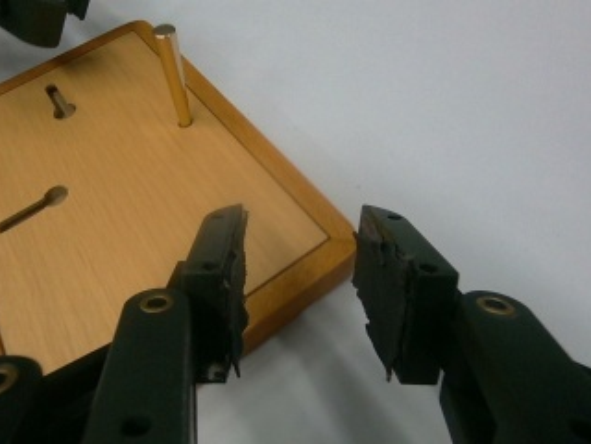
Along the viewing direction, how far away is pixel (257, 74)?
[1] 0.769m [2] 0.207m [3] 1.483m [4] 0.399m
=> [2] 0.207m
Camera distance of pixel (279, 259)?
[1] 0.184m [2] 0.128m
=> [2] 0.128m
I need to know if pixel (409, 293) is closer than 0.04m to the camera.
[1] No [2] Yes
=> [1] No
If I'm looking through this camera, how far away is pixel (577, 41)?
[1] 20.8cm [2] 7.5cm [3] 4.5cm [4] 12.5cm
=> [1] 20.8cm
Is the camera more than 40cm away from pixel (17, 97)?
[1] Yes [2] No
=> [2] No
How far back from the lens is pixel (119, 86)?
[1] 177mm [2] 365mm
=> [1] 177mm
